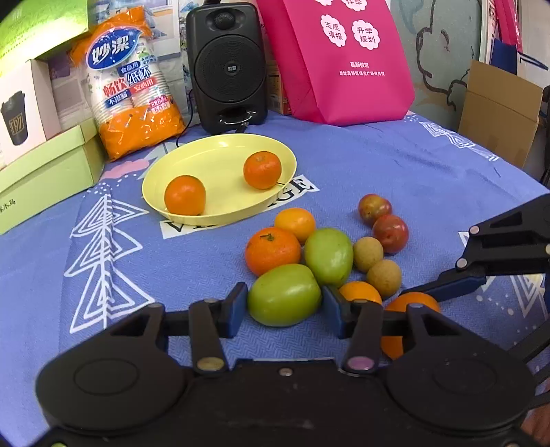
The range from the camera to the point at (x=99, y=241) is 8.2 inches.
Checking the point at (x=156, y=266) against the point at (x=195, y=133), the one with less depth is the point at (x=156, y=266).
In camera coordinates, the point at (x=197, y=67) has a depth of 12.8 inches.
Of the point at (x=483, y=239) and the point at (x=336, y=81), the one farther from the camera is the point at (x=336, y=81).
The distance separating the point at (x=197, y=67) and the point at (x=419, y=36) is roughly 31.1 inches.
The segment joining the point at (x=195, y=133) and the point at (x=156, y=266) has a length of 11.9 inches.
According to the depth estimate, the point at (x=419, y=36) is 24.1 inches from the camera.
